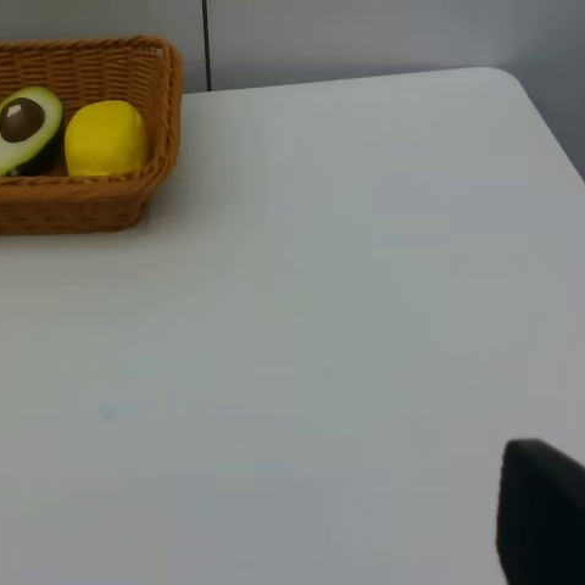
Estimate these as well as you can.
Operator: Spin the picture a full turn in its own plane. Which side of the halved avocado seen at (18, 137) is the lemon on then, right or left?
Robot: right
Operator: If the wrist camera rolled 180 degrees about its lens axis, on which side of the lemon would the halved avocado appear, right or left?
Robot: right
